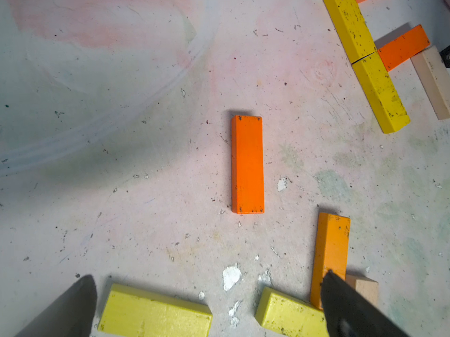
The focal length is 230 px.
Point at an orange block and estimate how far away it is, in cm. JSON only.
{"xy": [248, 202], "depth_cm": 21.5}
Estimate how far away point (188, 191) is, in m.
0.217
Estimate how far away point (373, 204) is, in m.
0.263
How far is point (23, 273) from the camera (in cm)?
18.1
